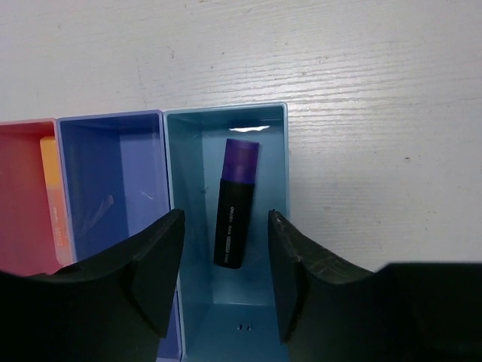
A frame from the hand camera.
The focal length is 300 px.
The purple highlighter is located 8.0 cm from the end effector's fingertips.
